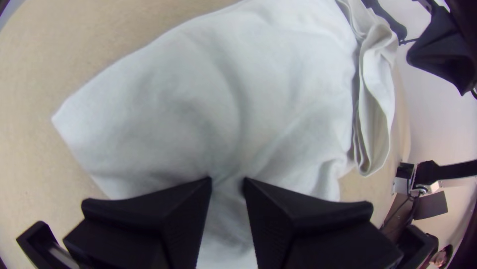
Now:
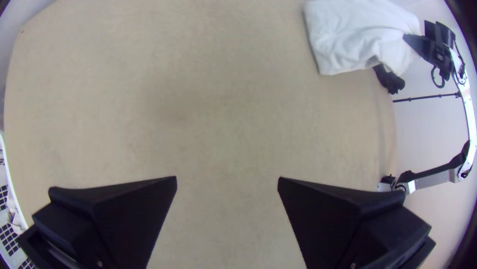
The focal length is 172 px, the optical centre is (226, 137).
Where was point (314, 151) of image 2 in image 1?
hidden
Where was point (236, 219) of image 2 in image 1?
out of view
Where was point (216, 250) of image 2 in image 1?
out of view
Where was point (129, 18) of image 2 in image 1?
out of view
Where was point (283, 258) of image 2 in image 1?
out of view
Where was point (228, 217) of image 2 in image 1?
out of view
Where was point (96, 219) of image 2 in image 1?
on the gripper
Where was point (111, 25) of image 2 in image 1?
out of view
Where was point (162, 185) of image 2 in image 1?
on the gripper
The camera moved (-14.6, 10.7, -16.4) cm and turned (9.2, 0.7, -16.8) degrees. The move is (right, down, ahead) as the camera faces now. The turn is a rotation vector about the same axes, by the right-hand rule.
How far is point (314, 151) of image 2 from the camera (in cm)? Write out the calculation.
In image 1: hidden, so can't triangulate
Depth ≈ 28.1 cm
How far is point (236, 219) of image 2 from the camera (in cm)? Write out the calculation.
In image 1: out of view, so can't triangulate
Depth ≈ 23.2 cm
